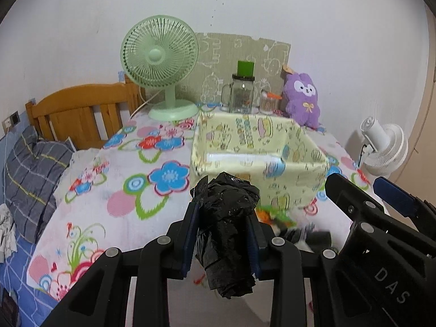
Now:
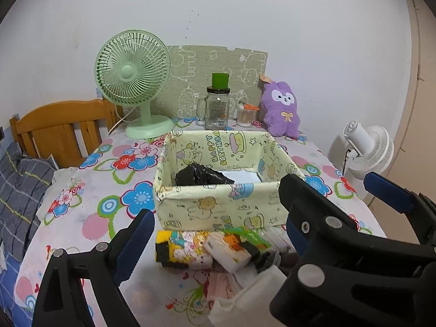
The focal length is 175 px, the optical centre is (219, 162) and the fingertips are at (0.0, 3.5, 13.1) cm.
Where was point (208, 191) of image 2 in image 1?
[245, 167]
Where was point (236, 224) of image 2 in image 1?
[264, 203]
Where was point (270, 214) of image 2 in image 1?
[296, 195]
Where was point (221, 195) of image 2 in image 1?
[257, 172]
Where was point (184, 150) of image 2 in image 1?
[214, 132]
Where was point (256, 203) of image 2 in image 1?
[285, 183]
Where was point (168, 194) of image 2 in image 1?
[207, 168]
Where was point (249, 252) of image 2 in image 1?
[278, 228]
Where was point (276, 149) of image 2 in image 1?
[302, 135]
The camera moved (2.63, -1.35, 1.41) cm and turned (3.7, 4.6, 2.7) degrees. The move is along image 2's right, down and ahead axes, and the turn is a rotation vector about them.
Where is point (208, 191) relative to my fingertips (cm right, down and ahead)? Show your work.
In image 1: (245, 167)
Lens distortion: small
With the camera's turn undone = (245, 167) rotated by (-3.7, -4.6, -2.7) degrees = (231, 177)
Shift in x = 231 - 208 = 23 px
Pixels from centre = 231 - 219 = 12 px
Depth = (focal length · move right - pixels from centre · move ahead) / shift = (175 · 2.63 - 12 · 1.41) / 23 = (460.25 - 16.92) / 23 = 443.33 / 23 = 19.3 cm
Right of the camera = (x - centre x) · depth / focal length = (208 - 219) · 19.3 / 175 = -1.2 cm
Down from the camera = (y - centre y) · depth / focal length = (191 - 162) · 19.3 / 175 = 3.2 cm
Offset = (right, down, depth) - fingertips = (-1.2, 3.2, 19.3) - (0.0, 3.5, 13.1) = (-1.2, -0.3, 6.2) cm
Between the fingers? no
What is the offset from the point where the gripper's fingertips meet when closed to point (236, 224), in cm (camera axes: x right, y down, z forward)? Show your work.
In image 1: (264, 203)
Lens distortion: too large to triangulate
Estimated depth ≈ 23.5 cm
Right of the camera ≈ 2.4 cm
Down from the camera ≈ 8.7 cm
Offset = (right, down, depth) - fingertips = (2.4, 8.7, 23.5) - (0.0, 3.5, 13.1) = (2.4, 5.2, 10.4) cm
Between the fingers? no
